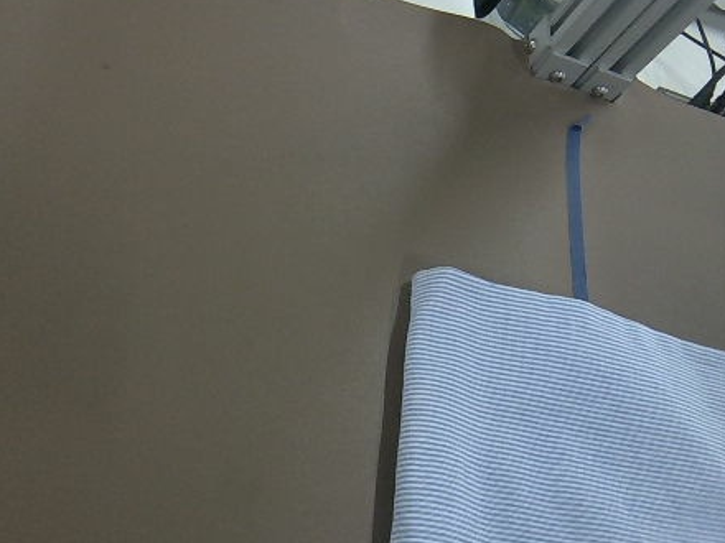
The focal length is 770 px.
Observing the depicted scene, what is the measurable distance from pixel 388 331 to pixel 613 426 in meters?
0.127

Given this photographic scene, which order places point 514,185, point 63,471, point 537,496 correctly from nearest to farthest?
point 63,471 → point 537,496 → point 514,185

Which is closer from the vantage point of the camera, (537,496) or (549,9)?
(537,496)

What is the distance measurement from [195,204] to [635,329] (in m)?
0.243

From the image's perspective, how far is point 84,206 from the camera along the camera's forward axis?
13.70 inches

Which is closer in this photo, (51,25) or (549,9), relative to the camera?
(51,25)

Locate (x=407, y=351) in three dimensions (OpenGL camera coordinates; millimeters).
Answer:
(22, -39, -375)

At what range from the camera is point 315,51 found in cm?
44.1

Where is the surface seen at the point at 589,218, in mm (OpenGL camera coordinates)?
(135, 32, -465)

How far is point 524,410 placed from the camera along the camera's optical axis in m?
0.388

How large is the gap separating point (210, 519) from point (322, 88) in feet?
0.790

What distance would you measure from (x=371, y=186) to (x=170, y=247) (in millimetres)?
116

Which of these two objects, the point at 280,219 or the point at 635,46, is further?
the point at 635,46

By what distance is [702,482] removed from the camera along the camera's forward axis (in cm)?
39.8

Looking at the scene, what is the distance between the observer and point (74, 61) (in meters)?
0.379

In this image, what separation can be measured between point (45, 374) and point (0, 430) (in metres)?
0.028

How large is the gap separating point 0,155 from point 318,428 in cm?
19.0

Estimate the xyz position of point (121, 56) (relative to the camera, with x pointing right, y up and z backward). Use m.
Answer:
(-0.123, 0.110, -0.391)

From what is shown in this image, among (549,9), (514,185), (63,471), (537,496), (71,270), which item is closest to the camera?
(63,471)

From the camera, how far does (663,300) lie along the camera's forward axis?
1.507 ft

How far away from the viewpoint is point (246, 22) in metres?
0.431

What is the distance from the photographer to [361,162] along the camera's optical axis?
0.419 meters

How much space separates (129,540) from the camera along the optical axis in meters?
0.295
